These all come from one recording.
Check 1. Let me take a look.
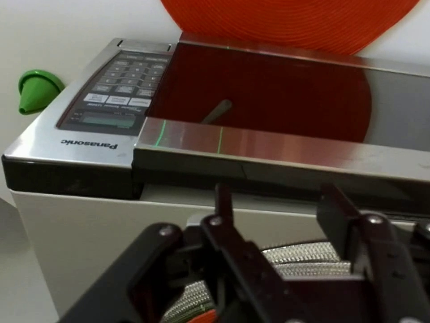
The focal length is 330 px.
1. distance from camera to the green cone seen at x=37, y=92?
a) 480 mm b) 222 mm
a)
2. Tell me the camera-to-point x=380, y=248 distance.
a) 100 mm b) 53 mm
a)
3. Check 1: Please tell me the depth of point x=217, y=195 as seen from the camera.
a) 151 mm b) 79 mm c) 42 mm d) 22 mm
a)
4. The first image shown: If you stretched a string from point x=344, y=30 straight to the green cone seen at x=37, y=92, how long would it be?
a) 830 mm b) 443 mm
b)
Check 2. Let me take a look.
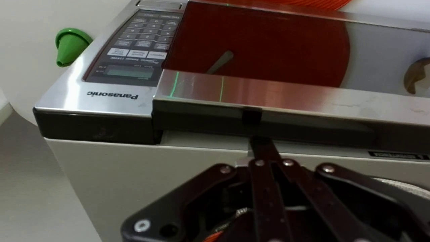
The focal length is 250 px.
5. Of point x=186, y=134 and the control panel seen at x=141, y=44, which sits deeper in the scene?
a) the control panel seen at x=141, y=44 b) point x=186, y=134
a)
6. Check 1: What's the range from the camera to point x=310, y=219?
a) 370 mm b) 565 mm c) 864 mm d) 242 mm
d)
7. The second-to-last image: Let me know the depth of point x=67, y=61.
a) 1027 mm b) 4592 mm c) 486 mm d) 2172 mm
c)
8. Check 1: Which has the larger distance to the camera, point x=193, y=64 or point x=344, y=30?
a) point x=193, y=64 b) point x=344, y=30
b)
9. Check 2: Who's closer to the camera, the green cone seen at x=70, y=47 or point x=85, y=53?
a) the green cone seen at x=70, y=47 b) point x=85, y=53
b)
